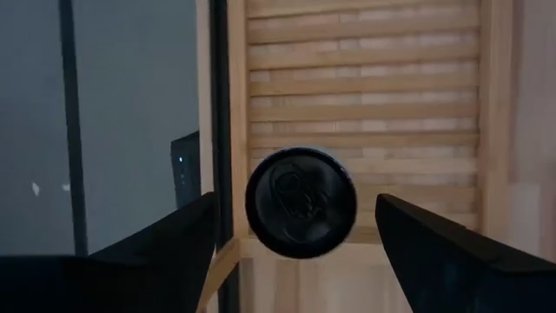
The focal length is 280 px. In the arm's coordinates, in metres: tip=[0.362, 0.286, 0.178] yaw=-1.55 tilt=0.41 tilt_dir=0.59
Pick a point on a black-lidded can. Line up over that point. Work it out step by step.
Black-lidded can: pixel (300, 194)
Spot straight below the gripper: (313, 198)
Gap right in the picture ≈ -0.006 m
Gap up in the picture ≈ 0.001 m
Picture right, in the arm's axes = (cos(yaw), sin(yaw)) = (cos(-1.55), sin(-1.55)) = (0.021, -1.000)
Picture up, in the arm's axes = (-sin(yaw), cos(yaw)) = (1.000, 0.021)
Move = gap right * picture right + gap up * picture up = -0.006 * (0.021, -1.000) + 0.001 * (1.000, 0.021) = (0.001, 0.006) m
Goal = tip + move = (0.362, 0.286) + (0.001, 0.006) = (0.363, 0.292) m
Distance to move = sqrt(0.001^2 + 0.006^2) = 0.006 m
Already lined up (within 0.02 m)? 0.006 < 0.02, so yes
